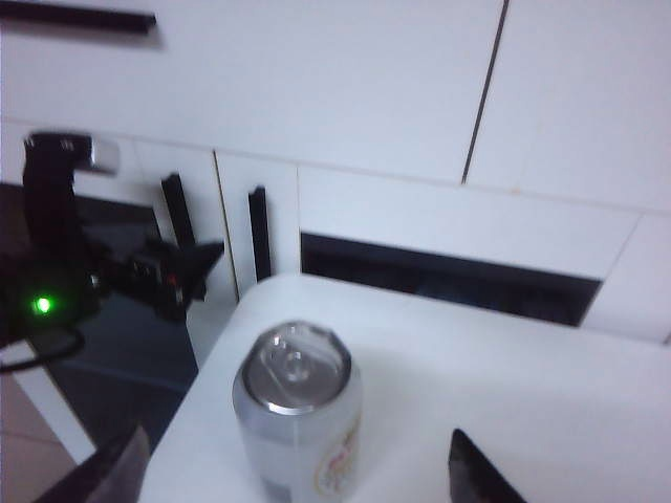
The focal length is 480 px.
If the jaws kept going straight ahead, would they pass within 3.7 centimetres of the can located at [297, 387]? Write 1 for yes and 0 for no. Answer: 0
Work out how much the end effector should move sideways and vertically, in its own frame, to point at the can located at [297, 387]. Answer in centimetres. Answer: It's 1.3 centimetres left and 8.7 centimetres down in the gripper's frame.
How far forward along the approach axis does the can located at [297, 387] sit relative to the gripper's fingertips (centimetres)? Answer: 9.2 centimetres ahead.
